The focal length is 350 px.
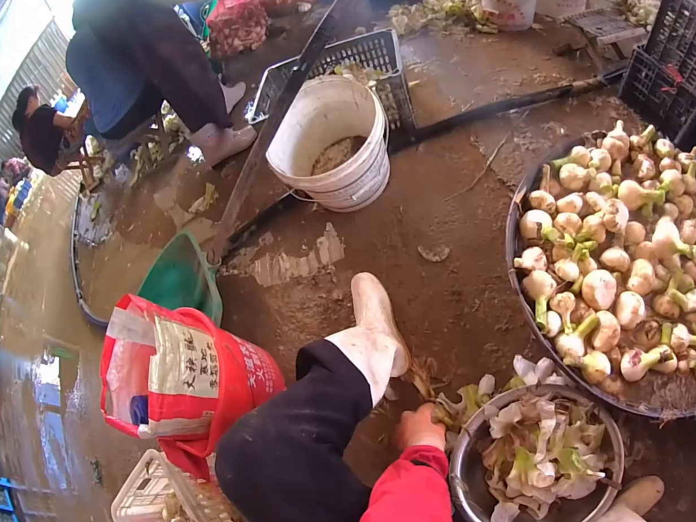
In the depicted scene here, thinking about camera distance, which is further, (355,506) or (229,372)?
(229,372)

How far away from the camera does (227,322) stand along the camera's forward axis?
0.953 m

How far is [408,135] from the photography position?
95.1 centimetres

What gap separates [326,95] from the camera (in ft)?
2.614

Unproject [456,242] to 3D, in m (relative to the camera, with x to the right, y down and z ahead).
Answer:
(0.253, -0.045, 0.788)

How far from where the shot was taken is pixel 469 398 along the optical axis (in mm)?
607

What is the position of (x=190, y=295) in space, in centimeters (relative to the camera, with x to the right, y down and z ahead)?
(-47.8, 9.4, 96.2)

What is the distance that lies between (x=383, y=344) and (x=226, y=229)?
1.594ft

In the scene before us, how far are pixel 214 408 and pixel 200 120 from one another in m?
0.962

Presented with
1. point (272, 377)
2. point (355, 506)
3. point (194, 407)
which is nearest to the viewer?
point (355, 506)

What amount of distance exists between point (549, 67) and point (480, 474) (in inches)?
51.25

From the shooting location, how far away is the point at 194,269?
37.53 inches

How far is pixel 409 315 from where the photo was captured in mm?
754

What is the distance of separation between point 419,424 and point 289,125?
722 millimetres

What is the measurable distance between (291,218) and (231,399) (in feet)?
1.828

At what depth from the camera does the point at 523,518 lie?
497 millimetres

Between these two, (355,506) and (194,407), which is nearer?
(355,506)

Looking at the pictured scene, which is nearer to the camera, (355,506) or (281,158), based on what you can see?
(355,506)

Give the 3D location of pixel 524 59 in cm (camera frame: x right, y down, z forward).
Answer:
(60.5, -78.7, 103.3)

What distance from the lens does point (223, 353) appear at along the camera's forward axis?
0.601 m

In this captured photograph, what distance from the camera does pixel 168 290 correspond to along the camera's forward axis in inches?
38.33

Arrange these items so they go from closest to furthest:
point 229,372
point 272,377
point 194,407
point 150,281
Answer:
point 194,407 → point 229,372 → point 272,377 → point 150,281

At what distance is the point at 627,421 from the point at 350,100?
992 millimetres
